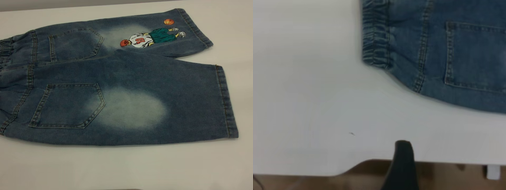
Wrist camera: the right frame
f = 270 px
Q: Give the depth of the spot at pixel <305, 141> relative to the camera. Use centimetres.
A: 36 cm.
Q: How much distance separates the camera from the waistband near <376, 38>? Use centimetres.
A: 41 cm.
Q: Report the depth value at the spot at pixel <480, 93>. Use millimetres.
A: 429 mm.
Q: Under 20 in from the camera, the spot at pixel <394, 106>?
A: Yes.
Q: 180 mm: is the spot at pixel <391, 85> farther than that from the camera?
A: Yes.
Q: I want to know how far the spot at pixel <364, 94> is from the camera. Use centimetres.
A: 40 cm.
